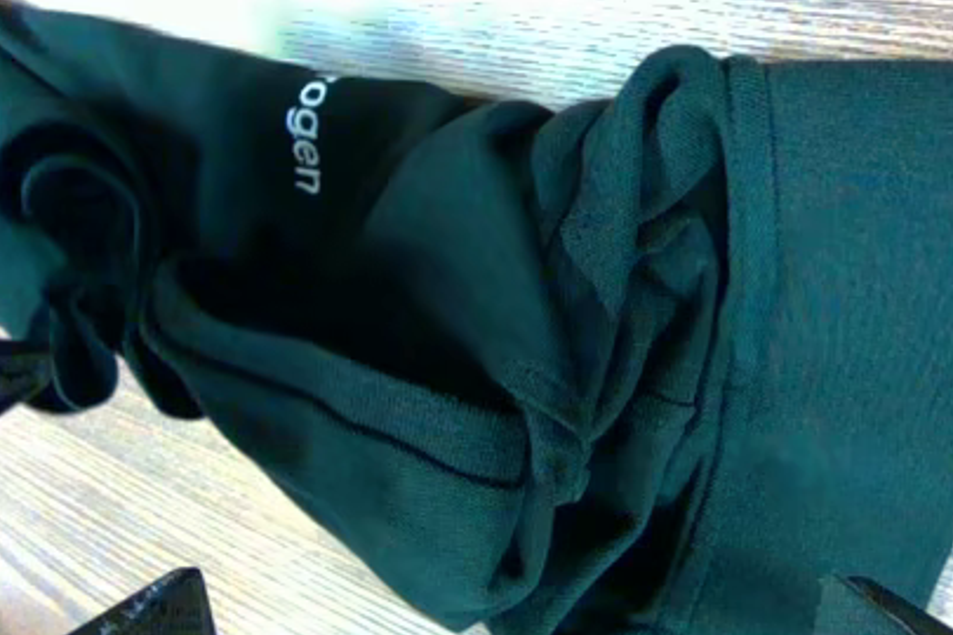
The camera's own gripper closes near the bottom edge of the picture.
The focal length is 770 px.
If we only count the gripper's forward direction, how far is the garment at x=587, y=311 from the fingertips? [centimeters] Answer: 8.9cm
Is the garment at x=587, y=311 located at the right of the gripper, in this picture? Answer: yes
How far is the garment at x=587, y=311 displaced vertically from the end effector's aim, in the end effector frame? [centimeters] Answer: 0.2cm up
